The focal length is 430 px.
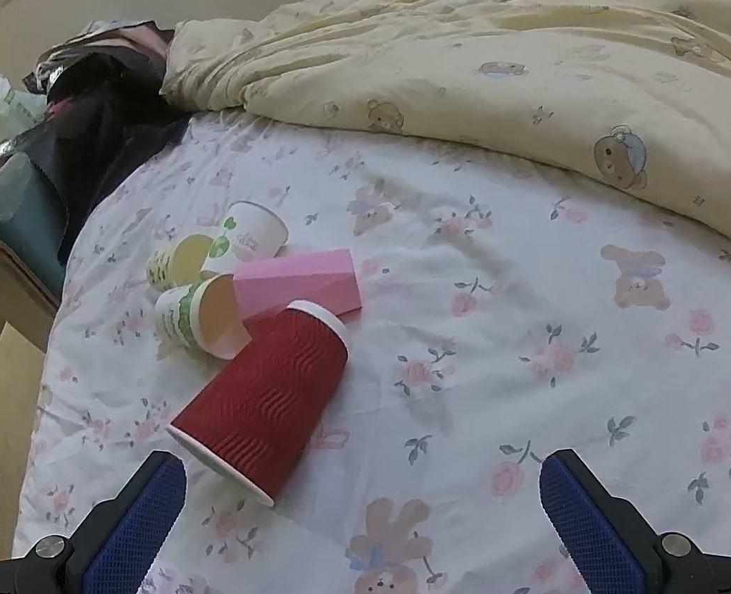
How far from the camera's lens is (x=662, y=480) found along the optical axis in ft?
0.618

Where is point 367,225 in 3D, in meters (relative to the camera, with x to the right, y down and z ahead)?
(0.002, -0.072, 0.434)

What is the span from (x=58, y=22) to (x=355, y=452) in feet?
5.898

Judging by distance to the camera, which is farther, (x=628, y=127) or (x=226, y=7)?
(x=226, y=7)

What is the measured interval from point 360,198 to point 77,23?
1.540 meters

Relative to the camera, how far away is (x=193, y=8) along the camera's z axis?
1220 mm

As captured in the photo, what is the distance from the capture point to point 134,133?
96.3cm

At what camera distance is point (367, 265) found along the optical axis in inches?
15.58

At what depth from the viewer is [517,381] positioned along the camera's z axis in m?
0.273

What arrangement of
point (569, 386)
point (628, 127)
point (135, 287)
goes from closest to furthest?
point (569, 386), point (628, 127), point (135, 287)

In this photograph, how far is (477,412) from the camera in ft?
0.885

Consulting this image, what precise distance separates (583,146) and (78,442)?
0.552 m

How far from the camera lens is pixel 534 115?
0.355m

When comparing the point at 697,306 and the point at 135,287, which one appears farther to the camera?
the point at 135,287

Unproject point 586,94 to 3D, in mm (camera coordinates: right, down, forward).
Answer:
(202, -191, 333)

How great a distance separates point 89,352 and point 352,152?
40.4cm

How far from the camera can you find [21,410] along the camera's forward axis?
123.0 cm

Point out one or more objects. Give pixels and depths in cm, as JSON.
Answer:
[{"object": "cream bear-print duvet", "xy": [591, 73], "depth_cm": 36.4}]
